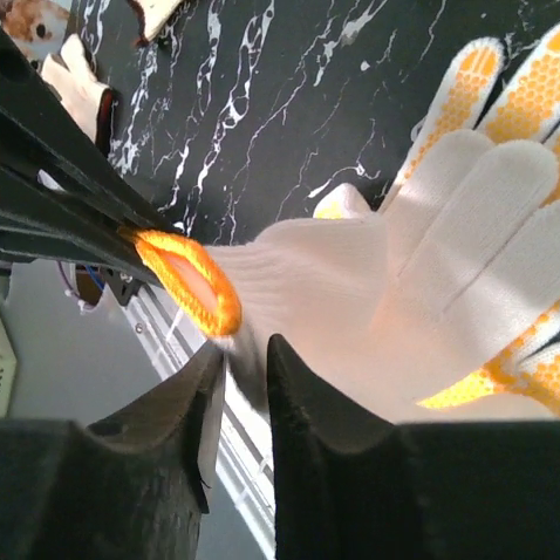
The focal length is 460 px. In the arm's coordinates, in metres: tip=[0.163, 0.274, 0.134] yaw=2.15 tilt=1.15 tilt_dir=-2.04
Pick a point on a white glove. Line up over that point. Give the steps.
White glove: pixel (430, 268)
Spot straight below the gripper: (397, 334)
Gap right in the picture ≈ 0.010 m
Gap up in the picture ≈ 0.030 m
Picture right, in the arm's axes = (cos(yaw), sin(yaw)) = (cos(2.15), sin(2.15)) = (-0.547, 0.837)
Picture up, in the arm's axes = (-sin(yaw), cos(yaw)) = (-0.837, -0.547)
Move = gap right × picture right + gap up × picture up = 0.010 × (-0.547, 0.837) + 0.030 × (-0.837, -0.547) = (-0.031, -0.008) m
Goal = tip + move = (0.163, 0.274) + (-0.031, -0.008) = (0.132, 0.266) m
Length of the move = √((-0.031)² + (-0.008)²) = 0.032 m
Lined up already (within 0.02 m)? 0.032 ≥ 0.02, so no
